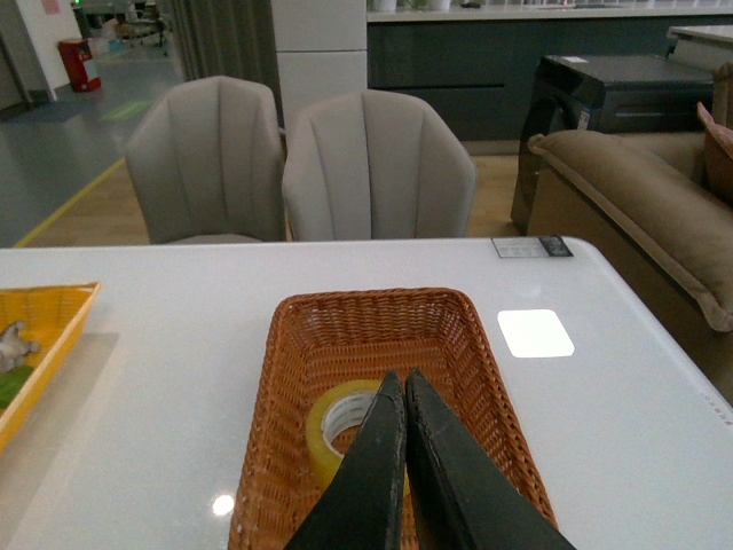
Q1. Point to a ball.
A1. I can't spot any ball.

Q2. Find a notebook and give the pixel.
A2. There isn't a notebook in this view.

Q3. So how far away from us is the basket at (367, 312) in this picture, in millimetres? Tell me briefly.
A3. About 586 millimeters.

Q4. Measure the straight-line distance from the spot at (691, 250) to the spot at (213, 96). Answer in millimetres. Tell me briefly.
A4. Best guess: 1286 millimeters.

Q5. Estimate the camera's range to the tape at (332, 422). Answer in millimetres. Tell me briefly.
A5. Maybe 447 millimeters.

